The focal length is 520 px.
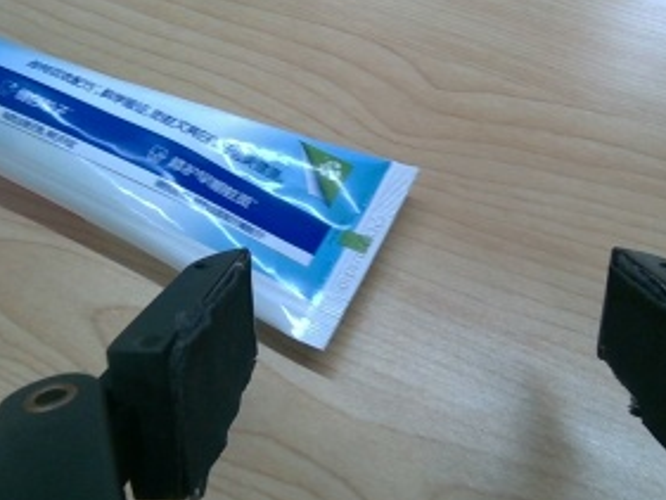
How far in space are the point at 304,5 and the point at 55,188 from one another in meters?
0.121

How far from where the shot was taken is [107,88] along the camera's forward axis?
152mm

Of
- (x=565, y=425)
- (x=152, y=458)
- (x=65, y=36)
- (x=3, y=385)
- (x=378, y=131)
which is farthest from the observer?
(x=65, y=36)

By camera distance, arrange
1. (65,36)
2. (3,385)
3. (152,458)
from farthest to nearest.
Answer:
(65,36) > (3,385) > (152,458)

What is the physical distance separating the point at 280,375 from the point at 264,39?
0.435 feet

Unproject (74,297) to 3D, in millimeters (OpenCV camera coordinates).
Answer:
(-72, 13, 151)

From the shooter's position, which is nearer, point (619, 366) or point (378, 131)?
point (619, 366)

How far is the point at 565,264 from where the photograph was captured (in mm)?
139

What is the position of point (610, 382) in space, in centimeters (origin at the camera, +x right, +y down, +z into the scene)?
(6.9, 3.3, 12.1)

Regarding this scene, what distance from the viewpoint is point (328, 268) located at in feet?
0.441

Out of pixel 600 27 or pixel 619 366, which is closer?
pixel 619 366

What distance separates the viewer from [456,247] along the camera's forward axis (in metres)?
0.145

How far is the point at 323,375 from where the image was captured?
0.431ft

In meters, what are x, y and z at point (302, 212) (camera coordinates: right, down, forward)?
(-0.008, -0.010, 0.140)

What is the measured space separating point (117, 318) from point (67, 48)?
0.124 m

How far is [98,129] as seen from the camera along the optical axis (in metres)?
0.145

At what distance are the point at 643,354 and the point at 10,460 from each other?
3.39 inches

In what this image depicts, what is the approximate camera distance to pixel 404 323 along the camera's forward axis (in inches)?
5.35

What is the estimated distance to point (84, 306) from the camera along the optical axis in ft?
0.490

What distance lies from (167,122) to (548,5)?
15.3cm

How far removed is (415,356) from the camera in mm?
131

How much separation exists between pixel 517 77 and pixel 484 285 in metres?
0.085

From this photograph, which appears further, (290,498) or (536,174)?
(536,174)
